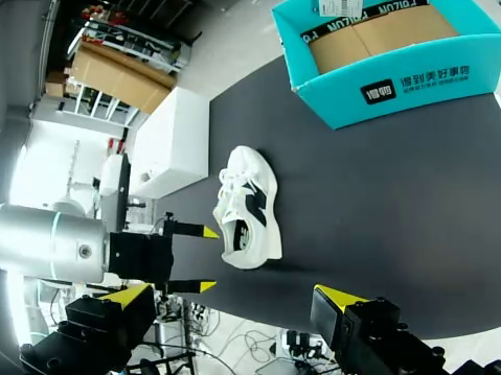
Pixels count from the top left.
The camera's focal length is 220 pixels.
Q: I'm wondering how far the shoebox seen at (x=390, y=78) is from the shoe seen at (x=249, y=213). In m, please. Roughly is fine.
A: approximately 0.36 meters
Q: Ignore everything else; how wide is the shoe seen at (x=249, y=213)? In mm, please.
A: approximately 129 millimeters
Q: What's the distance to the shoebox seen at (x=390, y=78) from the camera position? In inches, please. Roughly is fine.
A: approximately 9 inches
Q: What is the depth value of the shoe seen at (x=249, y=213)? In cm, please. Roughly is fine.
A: approximately 44 centimeters
